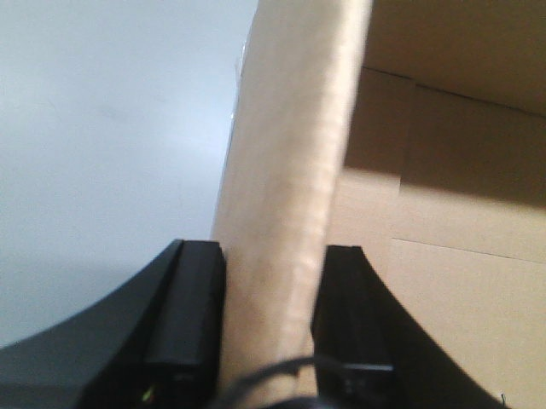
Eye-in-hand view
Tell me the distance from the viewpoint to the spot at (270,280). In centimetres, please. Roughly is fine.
Close to 8 cm.

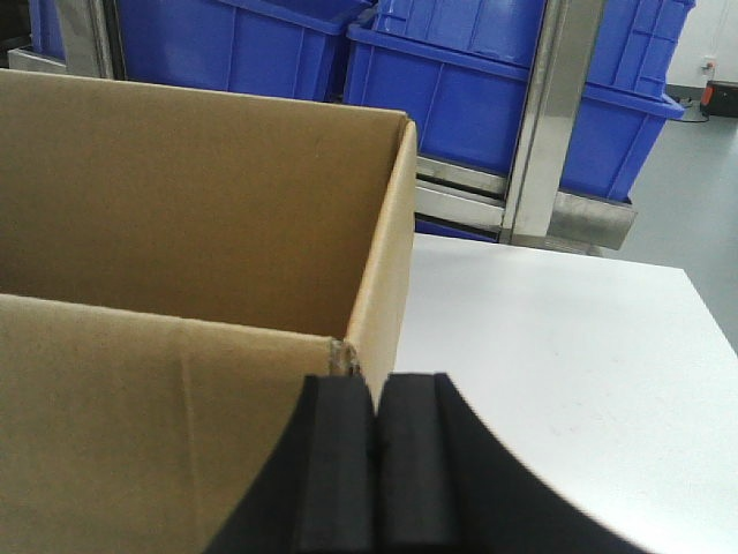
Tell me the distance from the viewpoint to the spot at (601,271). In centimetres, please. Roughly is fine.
Close to 76 cm.

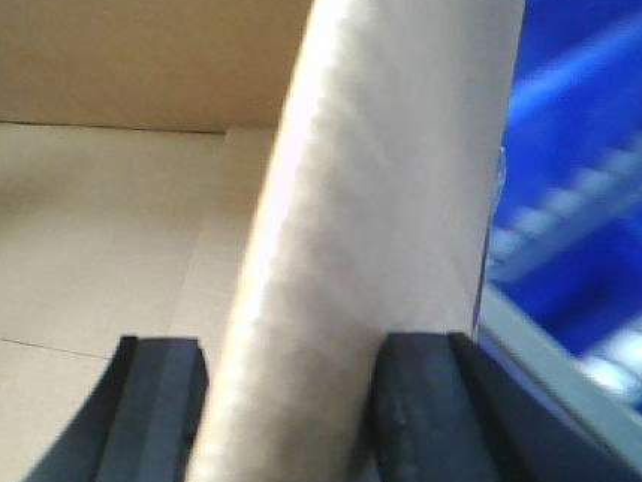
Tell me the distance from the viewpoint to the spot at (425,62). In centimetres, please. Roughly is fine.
Close to 12 cm.

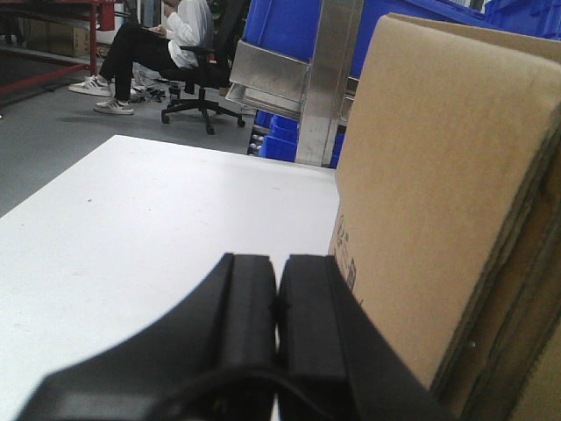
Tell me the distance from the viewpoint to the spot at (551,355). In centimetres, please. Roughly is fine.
Close to 13 cm.

